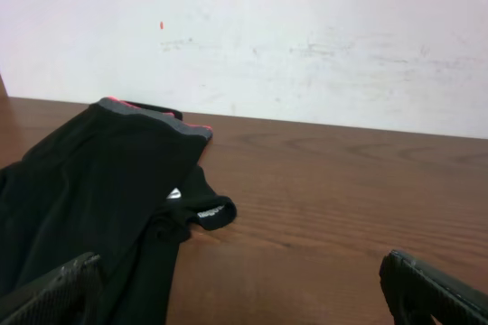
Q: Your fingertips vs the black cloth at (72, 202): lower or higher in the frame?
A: lower
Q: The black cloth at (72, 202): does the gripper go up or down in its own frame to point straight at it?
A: down
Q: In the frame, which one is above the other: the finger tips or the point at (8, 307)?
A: the finger tips
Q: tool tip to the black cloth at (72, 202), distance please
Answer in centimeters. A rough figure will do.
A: 29 cm
